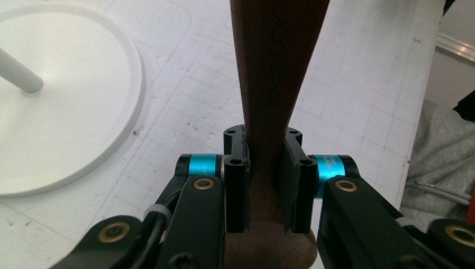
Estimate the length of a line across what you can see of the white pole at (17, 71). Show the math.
Physical size ≈ 1.9 cm
Opposite edges: (10, 82), (23, 65)
Size in pixels = √((23 − 10)² + (82 − 65)²) = 21 px
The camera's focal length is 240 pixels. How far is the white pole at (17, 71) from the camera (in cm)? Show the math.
Depth = focal length × physical size ÷ size in pixels = 240 × 1.9 ÷ 21 = 21.7 cm
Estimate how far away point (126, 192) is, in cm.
21.8
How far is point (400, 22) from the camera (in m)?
0.305
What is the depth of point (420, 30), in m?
0.303
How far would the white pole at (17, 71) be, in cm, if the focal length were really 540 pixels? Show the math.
Depth = focal length × physical size ÷ size in pixels = 540 × 1.9 ÷ 21 = 48.9 cm
